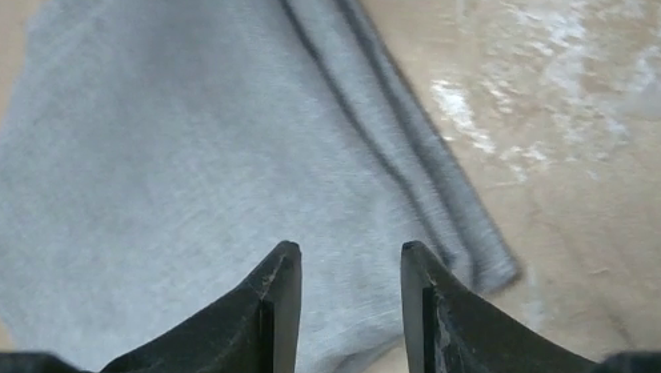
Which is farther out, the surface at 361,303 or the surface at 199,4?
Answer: The surface at 199,4.
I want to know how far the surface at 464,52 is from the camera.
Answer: 21 cm.
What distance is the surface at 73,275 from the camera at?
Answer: 33 cm.
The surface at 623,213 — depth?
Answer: 17 cm.
